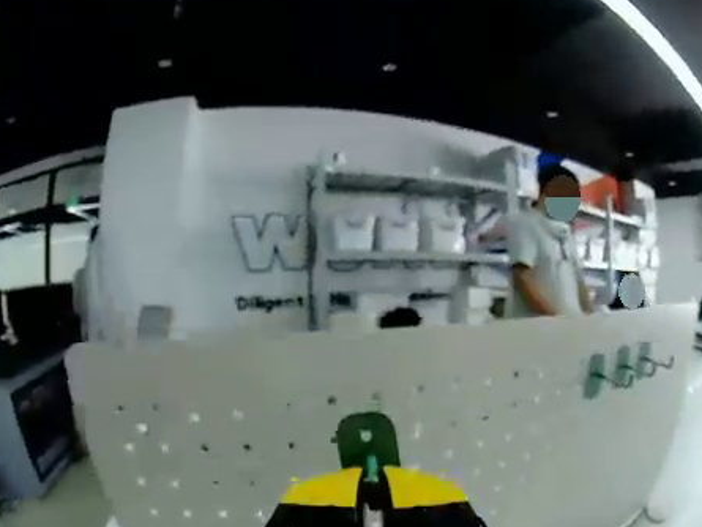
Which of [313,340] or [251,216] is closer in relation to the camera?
[313,340]

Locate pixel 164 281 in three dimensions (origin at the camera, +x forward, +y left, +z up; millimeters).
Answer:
(2157, 1343, -89)

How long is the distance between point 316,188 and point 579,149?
3.116 metres

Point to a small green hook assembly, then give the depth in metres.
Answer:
(368, 437), 0.116 metres

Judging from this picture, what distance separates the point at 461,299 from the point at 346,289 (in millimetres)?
928

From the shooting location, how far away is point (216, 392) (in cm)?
16.4

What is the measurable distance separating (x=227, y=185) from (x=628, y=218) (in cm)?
428.9

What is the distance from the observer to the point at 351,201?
2.707m

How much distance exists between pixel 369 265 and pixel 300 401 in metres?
2.617

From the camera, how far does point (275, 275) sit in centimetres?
258.8

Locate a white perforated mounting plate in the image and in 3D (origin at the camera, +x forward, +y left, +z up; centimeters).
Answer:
[488, 414], at (20.0, -9.5, -10.1)

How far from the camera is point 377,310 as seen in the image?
2410 millimetres

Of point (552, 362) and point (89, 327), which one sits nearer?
point (552, 362)

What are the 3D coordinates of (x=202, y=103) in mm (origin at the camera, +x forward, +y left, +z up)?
(2326, 1200, 1339)

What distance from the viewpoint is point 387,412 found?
0.184m

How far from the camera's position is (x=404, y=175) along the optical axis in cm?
228.3

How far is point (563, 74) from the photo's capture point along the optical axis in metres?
1.919

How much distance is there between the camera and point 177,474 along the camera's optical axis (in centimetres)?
15.5

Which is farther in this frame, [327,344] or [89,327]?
[89,327]
